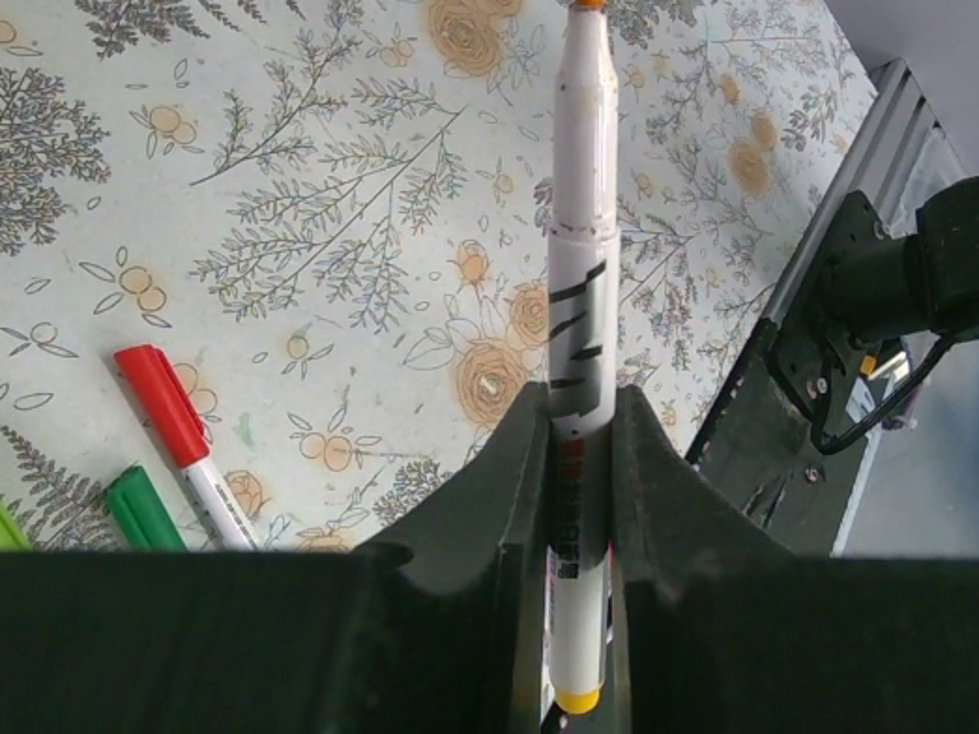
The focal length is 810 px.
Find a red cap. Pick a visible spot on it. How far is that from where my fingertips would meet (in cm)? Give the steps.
Where the fingertips would meet: pixel (581, 397), depth ≈ 14.9 cm
Red cap: pixel (143, 360), depth ≈ 25.3 cm
Ahead = object depth − fingertip depth = 25.3 − 14.9 = 10.4 cm
Right of the fingertips ≈ -14.0 cm
Down from the fingertips ≈ 0.2 cm
Distance = √(ahead² + right² + down²) = √(10.4² + (-14.0)² + 0.2²) = 17.4 cm
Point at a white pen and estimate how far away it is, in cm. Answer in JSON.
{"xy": [583, 233], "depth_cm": 10.3}
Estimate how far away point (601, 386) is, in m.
0.115
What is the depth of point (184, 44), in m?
0.298
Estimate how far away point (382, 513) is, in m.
0.305
